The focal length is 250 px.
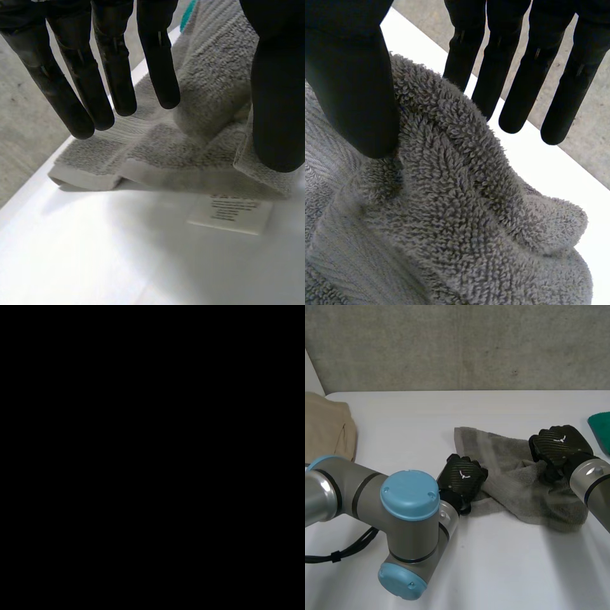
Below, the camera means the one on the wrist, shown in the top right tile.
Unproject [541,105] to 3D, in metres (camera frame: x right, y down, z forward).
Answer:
(0.221, -0.125, 0.648)

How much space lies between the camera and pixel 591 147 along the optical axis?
0.595 m

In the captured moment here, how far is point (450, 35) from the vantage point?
73.9 centimetres

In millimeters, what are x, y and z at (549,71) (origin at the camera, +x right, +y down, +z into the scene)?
(230, -202, 611)

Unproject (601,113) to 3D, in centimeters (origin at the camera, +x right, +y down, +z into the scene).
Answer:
(33.5, -9.1, 56.6)

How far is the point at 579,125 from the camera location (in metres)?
0.599

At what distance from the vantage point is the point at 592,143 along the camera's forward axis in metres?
0.591

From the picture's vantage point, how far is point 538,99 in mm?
646

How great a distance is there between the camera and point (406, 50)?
0.658 m

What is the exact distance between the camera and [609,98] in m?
0.551

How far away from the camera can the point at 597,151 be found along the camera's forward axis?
58.9 cm

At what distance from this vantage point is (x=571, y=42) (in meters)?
0.568
